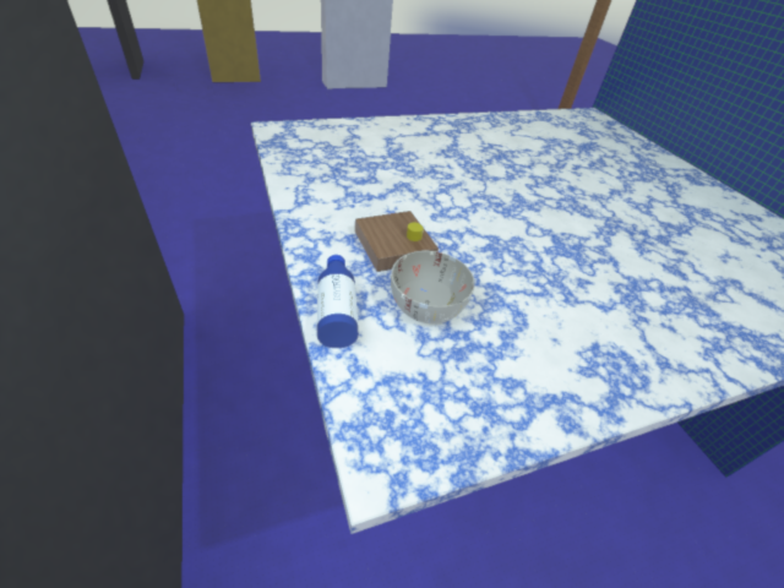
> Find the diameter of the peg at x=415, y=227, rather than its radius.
0.028 m
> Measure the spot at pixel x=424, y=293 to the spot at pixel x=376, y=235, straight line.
0.142 m
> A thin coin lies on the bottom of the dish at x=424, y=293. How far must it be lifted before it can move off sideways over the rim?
0.049 m
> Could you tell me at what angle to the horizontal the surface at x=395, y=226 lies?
0 degrees
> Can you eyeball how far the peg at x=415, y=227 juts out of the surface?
0.020 m
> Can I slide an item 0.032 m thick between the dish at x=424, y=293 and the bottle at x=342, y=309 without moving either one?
Yep
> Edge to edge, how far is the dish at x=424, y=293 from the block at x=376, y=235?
0.030 m
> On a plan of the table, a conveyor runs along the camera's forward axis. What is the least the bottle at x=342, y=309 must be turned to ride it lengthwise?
11 degrees
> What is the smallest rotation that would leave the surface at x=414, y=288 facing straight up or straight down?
1 degree
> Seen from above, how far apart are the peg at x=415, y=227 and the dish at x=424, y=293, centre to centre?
0.136 m
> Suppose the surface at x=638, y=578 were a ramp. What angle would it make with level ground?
0 degrees
